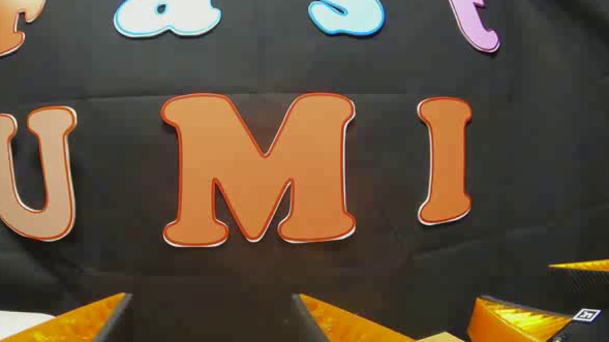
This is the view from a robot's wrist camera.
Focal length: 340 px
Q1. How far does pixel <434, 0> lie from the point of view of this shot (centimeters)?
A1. roughly 72.4 cm

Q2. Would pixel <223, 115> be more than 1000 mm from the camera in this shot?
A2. no

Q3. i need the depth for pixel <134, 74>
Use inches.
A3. roughly 23.5 in

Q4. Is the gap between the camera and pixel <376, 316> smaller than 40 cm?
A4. no

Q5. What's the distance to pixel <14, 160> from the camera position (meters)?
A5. roughly 0.534 m

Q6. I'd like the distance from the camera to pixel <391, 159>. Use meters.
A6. roughly 0.679 m

